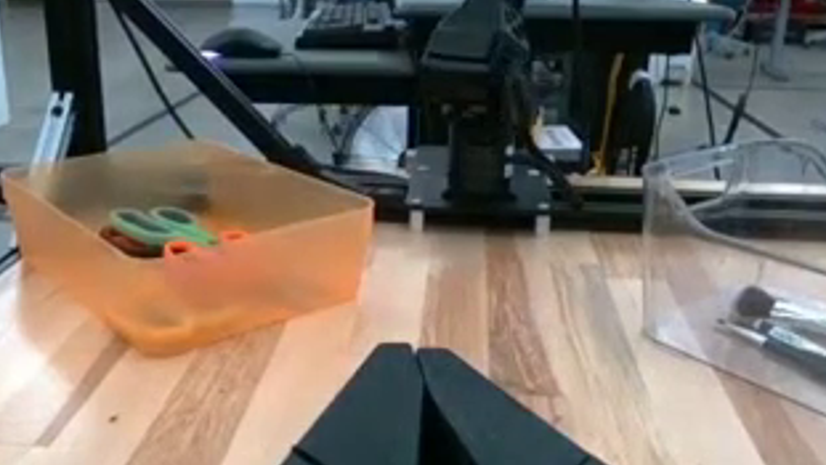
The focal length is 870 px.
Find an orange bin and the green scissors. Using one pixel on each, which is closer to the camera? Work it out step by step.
Orange bin: pixel (179, 301), depth ≈ 51.2 cm
Green scissors: pixel (160, 227), depth ≈ 67.4 cm
Depths: 51.2 < 67.4
Closer: orange bin
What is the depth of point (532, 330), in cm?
55.7
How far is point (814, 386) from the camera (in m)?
0.485
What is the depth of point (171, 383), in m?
0.492
